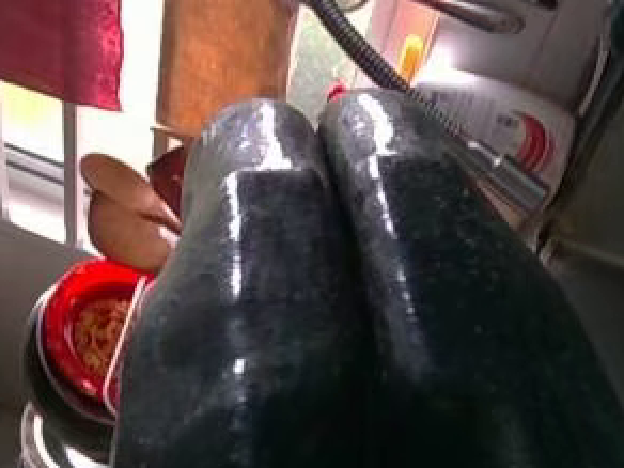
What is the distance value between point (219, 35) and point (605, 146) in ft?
1.167

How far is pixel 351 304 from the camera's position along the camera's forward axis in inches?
2.48

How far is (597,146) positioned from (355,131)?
58.6 cm

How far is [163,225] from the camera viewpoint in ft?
3.048

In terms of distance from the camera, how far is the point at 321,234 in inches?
2.61

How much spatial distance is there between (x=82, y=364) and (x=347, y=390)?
935 millimetres

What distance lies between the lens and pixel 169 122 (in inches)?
34.71

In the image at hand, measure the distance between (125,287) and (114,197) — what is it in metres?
0.114

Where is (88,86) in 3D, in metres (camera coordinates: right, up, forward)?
(-0.238, 0.158, 0.905)

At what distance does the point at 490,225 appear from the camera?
0.068 m

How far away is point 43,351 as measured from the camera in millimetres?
937

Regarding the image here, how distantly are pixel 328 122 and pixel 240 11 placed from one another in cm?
69.4

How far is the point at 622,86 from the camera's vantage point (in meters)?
0.607

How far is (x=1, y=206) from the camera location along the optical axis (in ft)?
3.753

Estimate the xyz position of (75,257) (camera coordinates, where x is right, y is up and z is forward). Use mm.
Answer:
(-313, -30, 1143)

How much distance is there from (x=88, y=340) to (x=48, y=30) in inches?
13.42

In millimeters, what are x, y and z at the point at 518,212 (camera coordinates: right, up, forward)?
(114, 13, 487)

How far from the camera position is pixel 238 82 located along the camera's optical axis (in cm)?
80.7
